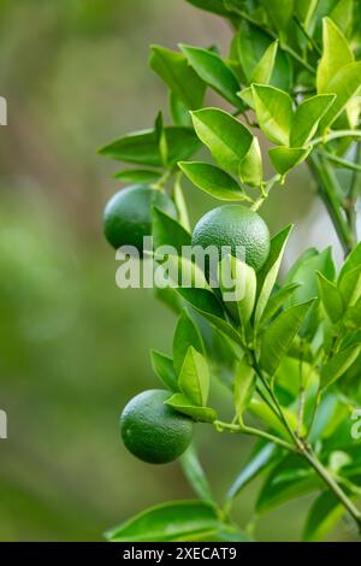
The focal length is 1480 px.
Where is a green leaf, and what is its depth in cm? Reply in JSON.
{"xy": [167, 523], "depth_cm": 89.5}
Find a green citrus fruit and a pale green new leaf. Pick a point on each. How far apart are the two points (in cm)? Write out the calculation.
Green citrus fruit: at (235, 233), depth ~ 70.5 cm
Pale green new leaf: at (280, 336), depth ~ 74.5 cm
Gap across the image ~ 5.6 cm
Depth gap = 74.5 - 70.5 = 4.0 cm
Distance = sqrt(gap across the image**2 + depth gap**2) = sqrt(5.6**2 + 4.0**2) = 6.9 cm
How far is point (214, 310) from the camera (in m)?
0.737
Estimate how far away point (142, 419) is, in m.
0.745
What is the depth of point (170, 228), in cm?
77.2
